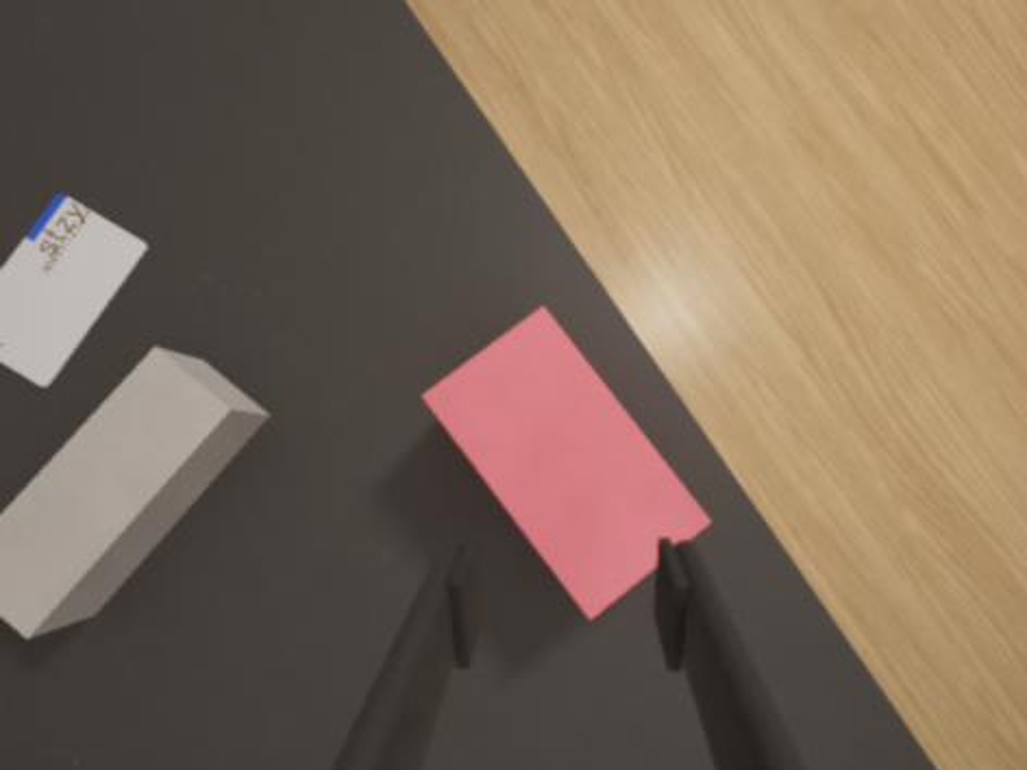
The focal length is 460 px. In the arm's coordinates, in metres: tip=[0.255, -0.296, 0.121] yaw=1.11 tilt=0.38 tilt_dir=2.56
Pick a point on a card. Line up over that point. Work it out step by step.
Card: pixel (59, 286)
Going straight down, the gripper lands at: (556, 515)
Gap right in the image ≈ -0.249 m
Gap up in the image ≈ 0.108 m
Image right, in the arm's axes = (cos(yaw), sin(yaw)) = (cos(1.11), sin(1.11)) = (0.445, 0.896)
Image up, in the arm's axes = (-sin(yaw), cos(yaw)) = (-0.896, 0.445)
Move = gap right * image right + gap up * image up = -0.249 * (0.445, 0.896) + 0.108 * (-0.896, 0.445) = (-0.208, -0.175) m
Goal = tip + move = (0.255, -0.296) + (-0.208, -0.175) = (0.047, -0.471) m
Length of the move = sqrt((-0.208)^2 + (-0.175)^2) = 0.272 m
Lined up already (within 0.02 m)? 0.272 >= 0.02, so no
